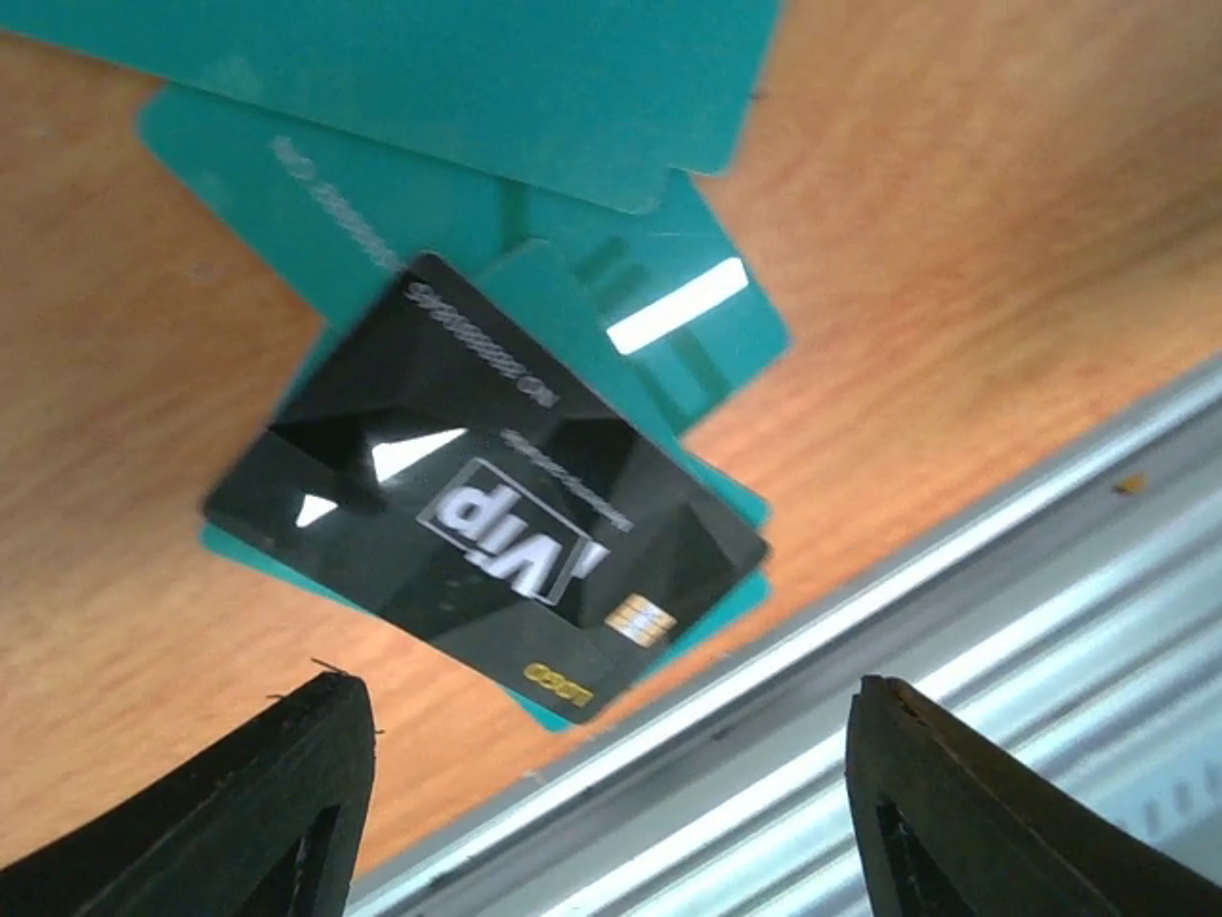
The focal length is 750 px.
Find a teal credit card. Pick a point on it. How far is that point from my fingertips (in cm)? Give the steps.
Where the fingertips would meet: pixel (609, 718), depth ≈ 9.5 cm
Teal credit card: pixel (333, 205), depth ≈ 9.9 cm
Forward = object depth - fingertip depth = 9.9 - 9.5 = 0.4 cm
Right of the fingertips ≈ -3.7 cm
Down from the fingertips ≈ -6.7 cm
Total distance = sqrt(forward^2 + right^2 + down^2) = sqrt(0.4^2 + (-3.7)^2 + (-6.7)^2) = 7.7 cm
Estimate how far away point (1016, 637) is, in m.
0.178
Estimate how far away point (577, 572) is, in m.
0.134
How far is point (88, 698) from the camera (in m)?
0.122
